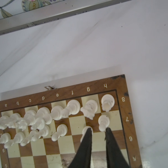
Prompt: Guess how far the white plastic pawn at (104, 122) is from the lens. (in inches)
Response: 5.0

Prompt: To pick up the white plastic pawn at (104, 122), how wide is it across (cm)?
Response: 1.5

